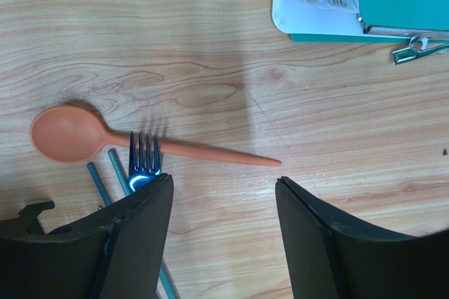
- Compared with the jaws, is the metal fork at column 144, row 159 on the left or the right?
- Left
- I need the distance between the fingertips and the orange spoon at column 67, row 134. Roughly is fine.
- 114 mm
- How far in front of the end effector tip, along its axis, is the metal fork at column 144, row 159? Roughly is fine.
- 37 mm
